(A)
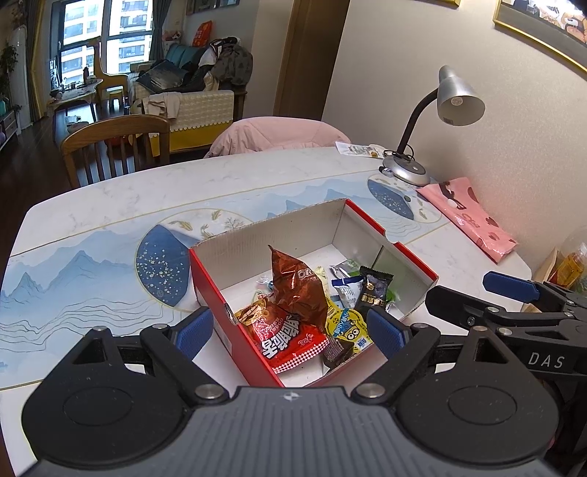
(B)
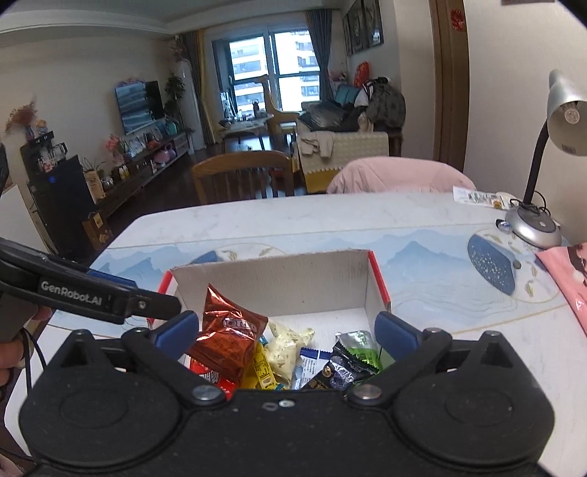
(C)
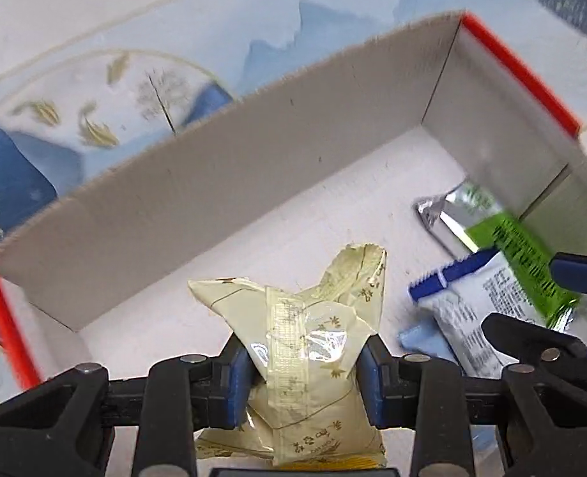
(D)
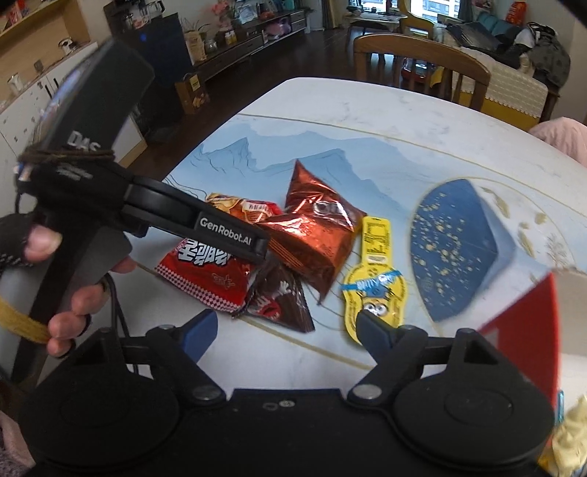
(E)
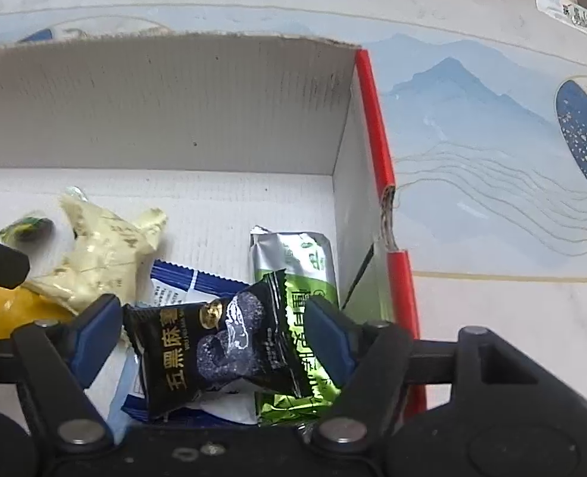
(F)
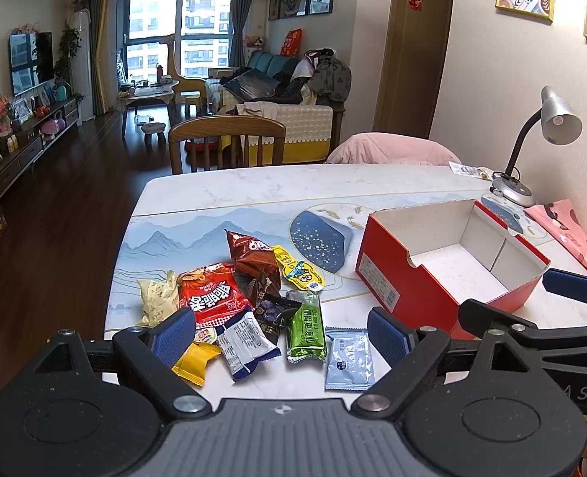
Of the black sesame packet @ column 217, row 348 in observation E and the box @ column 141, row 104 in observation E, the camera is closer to the black sesame packet.
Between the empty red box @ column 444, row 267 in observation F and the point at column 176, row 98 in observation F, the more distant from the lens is the point at column 176, row 98 in observation F.
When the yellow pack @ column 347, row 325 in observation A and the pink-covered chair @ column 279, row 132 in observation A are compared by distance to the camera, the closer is the yellow pack.
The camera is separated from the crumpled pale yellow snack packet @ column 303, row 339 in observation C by 131 millimetres.
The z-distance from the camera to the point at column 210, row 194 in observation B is 1219 millimetres.
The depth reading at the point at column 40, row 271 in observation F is 1316 millimetres.
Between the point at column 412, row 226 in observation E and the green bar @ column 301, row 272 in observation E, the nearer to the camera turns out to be the green bar @ column 301, row 272 in observation E.
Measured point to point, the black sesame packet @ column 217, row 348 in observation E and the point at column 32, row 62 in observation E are 189 millimetres apart.
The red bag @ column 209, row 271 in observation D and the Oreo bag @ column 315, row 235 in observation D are 91 millimetres apart.
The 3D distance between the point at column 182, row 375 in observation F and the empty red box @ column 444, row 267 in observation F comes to 472 millimetres.
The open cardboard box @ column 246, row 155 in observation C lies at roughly 231 millimetres from the camera.
